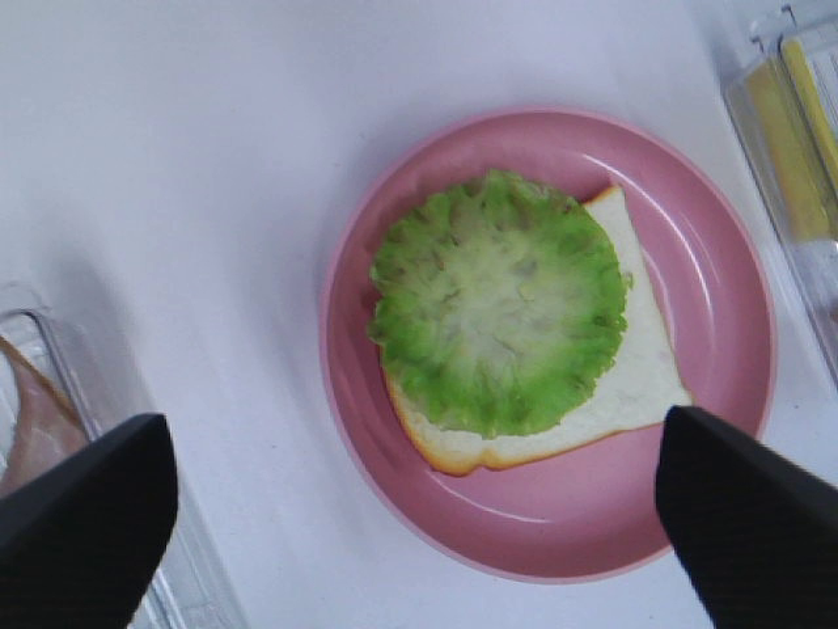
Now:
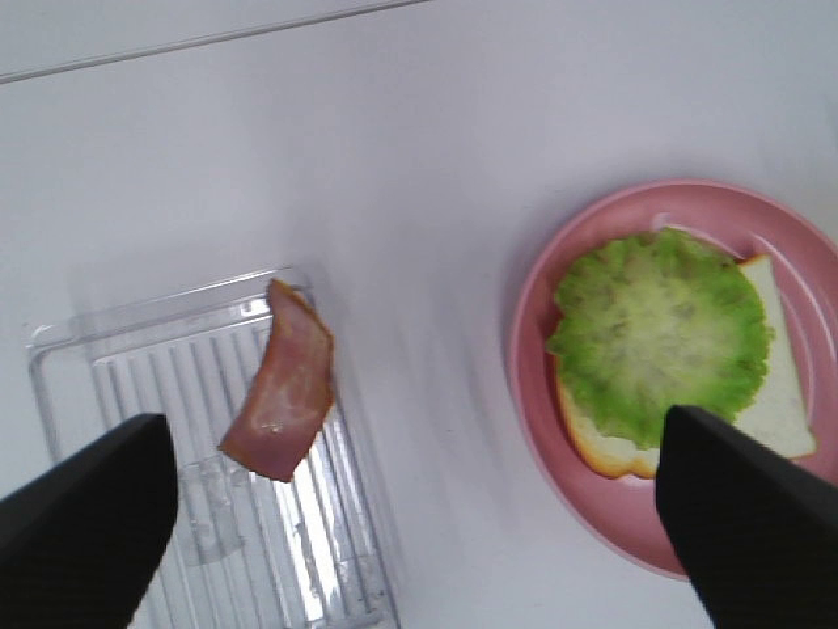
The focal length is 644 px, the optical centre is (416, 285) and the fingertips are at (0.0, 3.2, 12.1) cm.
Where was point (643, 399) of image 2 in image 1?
[486, 378]
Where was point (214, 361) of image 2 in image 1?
out of view
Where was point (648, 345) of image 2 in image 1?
[487, 314]
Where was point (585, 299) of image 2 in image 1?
[408, 270]
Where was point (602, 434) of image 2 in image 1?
[441, 428]
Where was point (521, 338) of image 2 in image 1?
[343, 326]
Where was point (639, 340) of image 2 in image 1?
[476, 309]
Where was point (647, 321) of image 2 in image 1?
[483, 286]
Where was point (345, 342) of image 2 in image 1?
[135, 366]
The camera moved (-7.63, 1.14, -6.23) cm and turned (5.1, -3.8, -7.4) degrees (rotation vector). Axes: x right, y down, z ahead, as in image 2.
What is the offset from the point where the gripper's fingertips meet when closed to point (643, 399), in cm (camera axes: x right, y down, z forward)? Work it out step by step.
Same point in image 1: (486, 378)
Lens distortion: small
With the camera's turn undone = (486, 378) rotated by (-5.1, 3.8, 7.4) degrees = (514, 450)
Parallax in x = 514 − 643 = -129 px
Pixels from centre = 514 − 416 = 98 px
Depth = (focal length × move right − pixels from centre × move ahead) ÷ parallax = (644 × (-7.63) − 98 × (-6.23)) ÷ (-129) = (-4913.72 − (-610.54)) ÷ (-129) = -4303.18 ÷ (-129) = 33.4 cm
Right of the camera ≈ 11.6 cm
Down from the camera ≈ 5.8 cm
Offset = (right, down, depth) − fingertips = (11.6, 5.8, 33.4) − (0.0, 3.2, 12.1) = (11.6, 2.6, 21.3) cm
Between the fingers? no
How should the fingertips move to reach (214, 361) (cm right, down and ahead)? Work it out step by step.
Same point in image 1: out of view, so can't triangulate
Depth by eye ≈ 35.2 cm
Right of the camera = (x − centre x) × depth ÷ focal length = (214 − 416) × 35.2 ÷ 644 = -11.0 cm
Down from the camera = (y − centre y) × depth ÷ focal length = (361 − 285) × 35.2 ÷ 644 = 4.2 cm
Offset = (right, down, depth) − fingertips = (-11.0, 4.2, 35.2) − (0.0, 3.2, 12.1) = (-11.0, 1.0, 23.1) cm
Between the fingers? no
